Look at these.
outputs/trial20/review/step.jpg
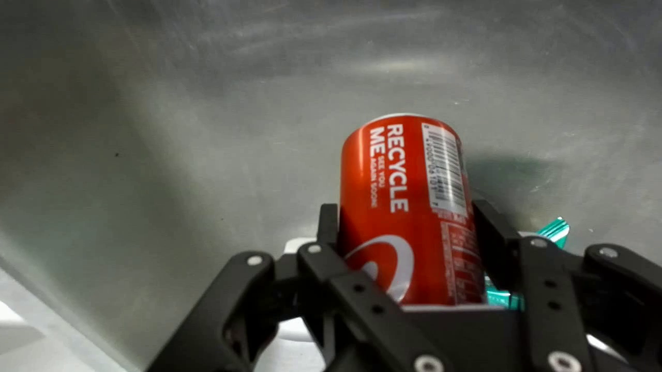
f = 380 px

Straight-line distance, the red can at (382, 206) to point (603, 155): 18 cm.
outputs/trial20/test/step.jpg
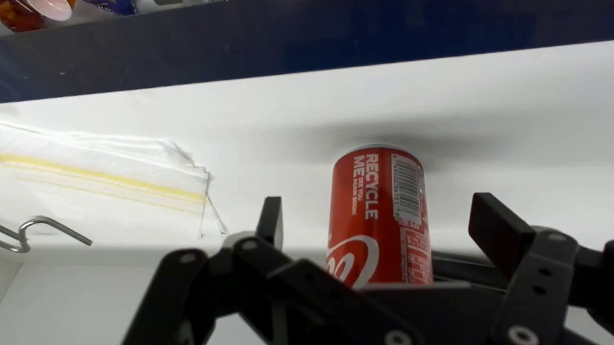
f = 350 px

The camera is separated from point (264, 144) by 22 cm.
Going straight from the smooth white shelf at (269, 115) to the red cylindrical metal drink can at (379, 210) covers 8 cm.
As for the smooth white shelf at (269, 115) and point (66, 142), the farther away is point (66, 142).
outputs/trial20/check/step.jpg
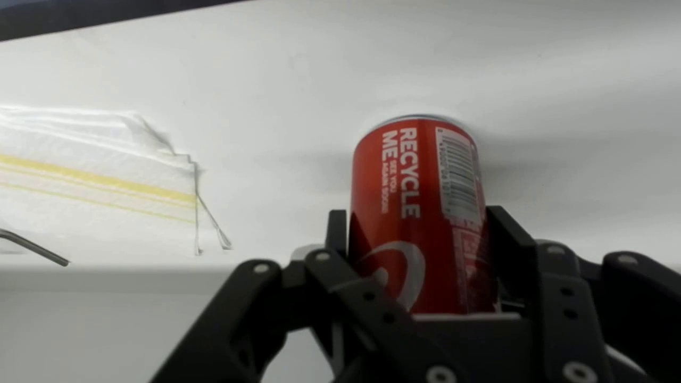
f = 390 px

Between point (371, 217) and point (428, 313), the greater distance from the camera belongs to point (371, 217).
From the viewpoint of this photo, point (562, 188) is 20 cm away.
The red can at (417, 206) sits 14 cm from the camera.
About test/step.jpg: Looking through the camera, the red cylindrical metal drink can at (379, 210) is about 18 cm away.
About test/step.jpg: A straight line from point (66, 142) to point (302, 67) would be 17 cm long.
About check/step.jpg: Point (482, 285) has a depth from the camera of 13 cm.
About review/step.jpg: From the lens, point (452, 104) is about 22 cm away.
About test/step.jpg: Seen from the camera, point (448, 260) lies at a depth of 35 cm.
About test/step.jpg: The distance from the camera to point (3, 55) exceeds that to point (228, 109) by 5 cm.
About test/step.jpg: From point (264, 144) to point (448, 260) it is 24 cm.
